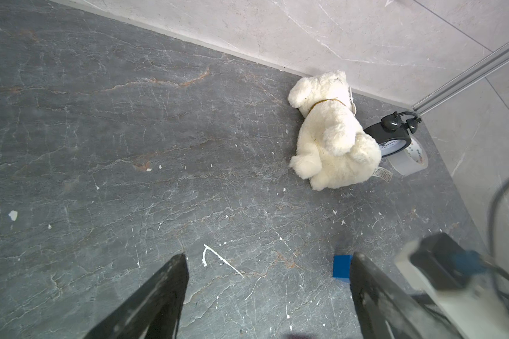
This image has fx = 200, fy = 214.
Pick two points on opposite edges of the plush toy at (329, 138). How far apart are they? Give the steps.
True size ≈ 21.6 cm
Edges: (315, 76), (341, 186)
Size in pixels = √((341 − 315)² + (186 − 76)²) = 113 px
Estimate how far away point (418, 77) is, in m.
0.632
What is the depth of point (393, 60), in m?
0.560
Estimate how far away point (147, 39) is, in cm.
37.2
